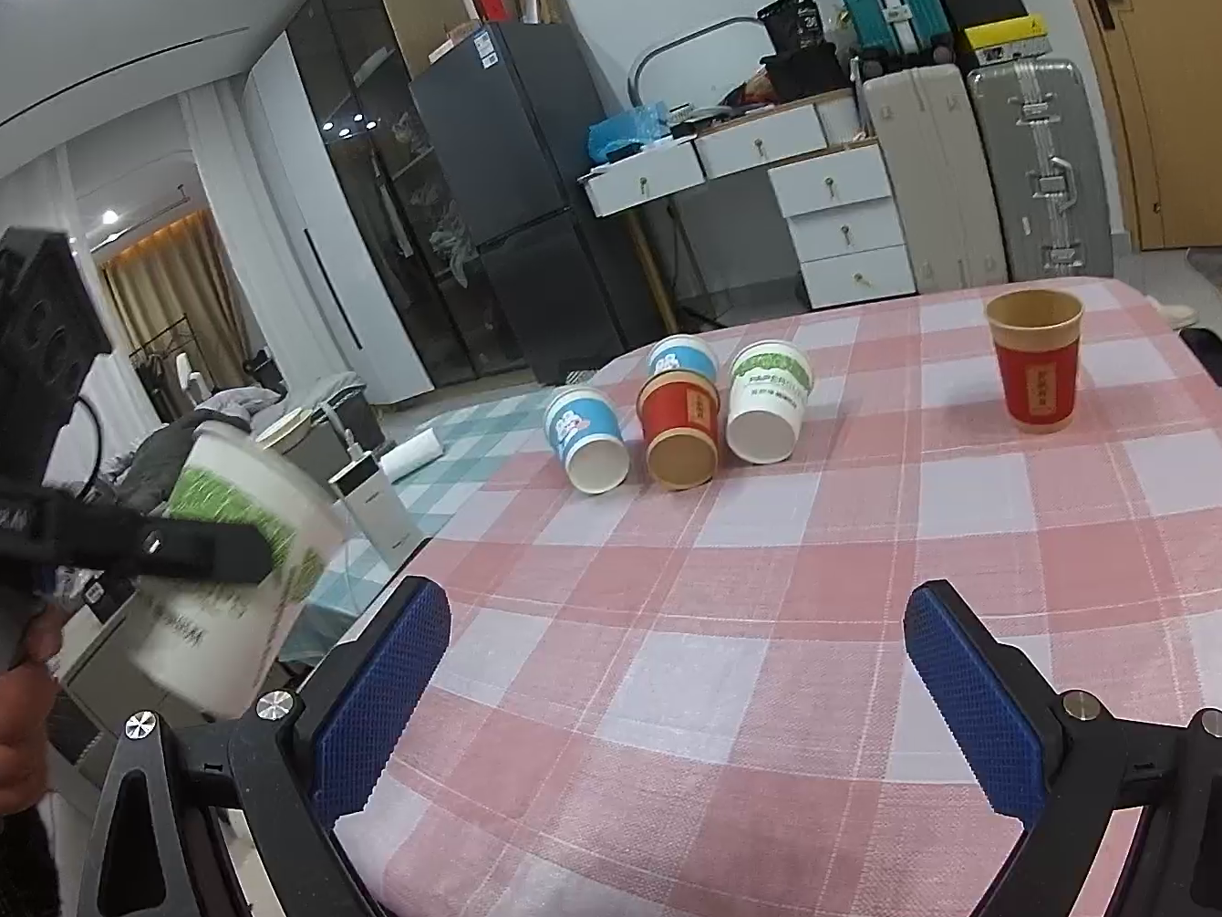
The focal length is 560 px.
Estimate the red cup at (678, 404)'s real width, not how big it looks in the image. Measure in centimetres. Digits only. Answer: 6.0
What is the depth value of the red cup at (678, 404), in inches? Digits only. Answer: 17.8
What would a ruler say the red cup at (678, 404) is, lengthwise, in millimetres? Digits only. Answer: 102
